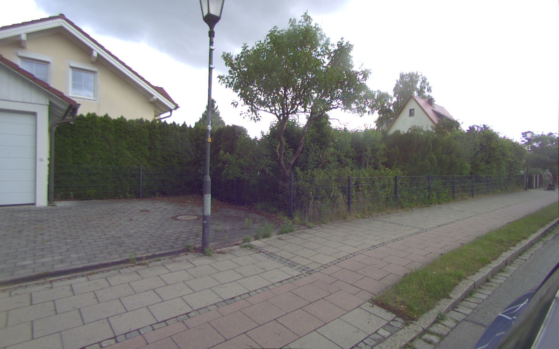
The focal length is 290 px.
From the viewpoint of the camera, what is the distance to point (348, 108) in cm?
633

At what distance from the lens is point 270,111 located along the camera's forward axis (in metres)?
6.32

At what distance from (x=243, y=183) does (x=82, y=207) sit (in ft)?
14.2

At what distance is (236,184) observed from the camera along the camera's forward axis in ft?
30.3

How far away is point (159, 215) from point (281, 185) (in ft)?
11.2

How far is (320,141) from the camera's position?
8.76 meters

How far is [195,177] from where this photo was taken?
1154 cm

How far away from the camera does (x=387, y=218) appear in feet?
25.1

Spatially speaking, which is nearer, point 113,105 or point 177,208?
point 177,208

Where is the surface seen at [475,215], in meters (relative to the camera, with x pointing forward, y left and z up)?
(8.56, -5.93, -1.27)

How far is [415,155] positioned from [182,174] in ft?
29.8

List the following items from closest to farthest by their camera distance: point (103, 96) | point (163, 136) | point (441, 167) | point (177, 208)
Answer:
point (177, 208) < point (163, 136) < point (441, 167) < point (103, 96)

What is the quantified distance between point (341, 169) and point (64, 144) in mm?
8373

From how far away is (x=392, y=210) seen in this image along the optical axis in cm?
884

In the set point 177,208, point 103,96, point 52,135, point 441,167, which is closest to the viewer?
point 177,208

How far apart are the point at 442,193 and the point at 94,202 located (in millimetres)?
12118

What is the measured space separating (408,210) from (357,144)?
2867 millimetres

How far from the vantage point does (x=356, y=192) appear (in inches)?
319

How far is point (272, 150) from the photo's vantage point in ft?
29.7

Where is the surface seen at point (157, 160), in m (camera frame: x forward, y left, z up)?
(10.52, 4.29, 0.36)

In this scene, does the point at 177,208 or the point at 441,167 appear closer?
the point at 177,208

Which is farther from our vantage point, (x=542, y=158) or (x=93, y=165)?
(x=542, y=158)

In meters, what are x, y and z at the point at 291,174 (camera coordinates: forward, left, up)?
(8.59, -0.48, -0.11)
